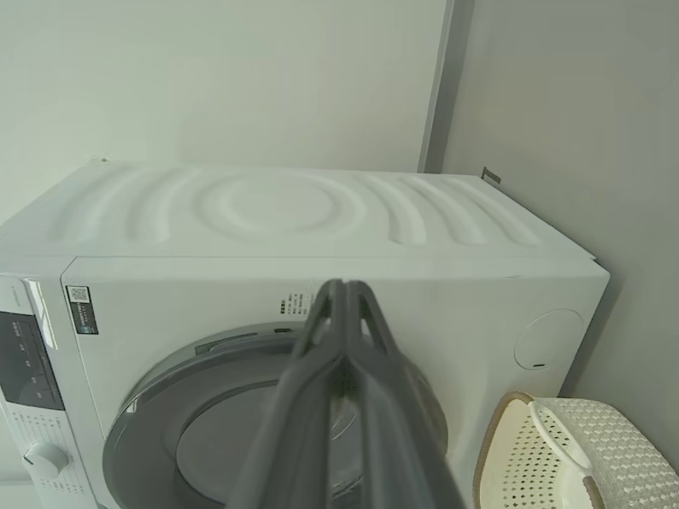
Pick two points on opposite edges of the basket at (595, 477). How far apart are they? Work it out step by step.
Actual span ≈ 27.5 cm
Endpoints: (475, 477), (677, 477)
Span in pixels = 677 - 475 = 202 px
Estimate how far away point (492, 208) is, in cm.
68.2
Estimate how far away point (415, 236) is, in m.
0.560
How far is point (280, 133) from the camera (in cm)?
100.3
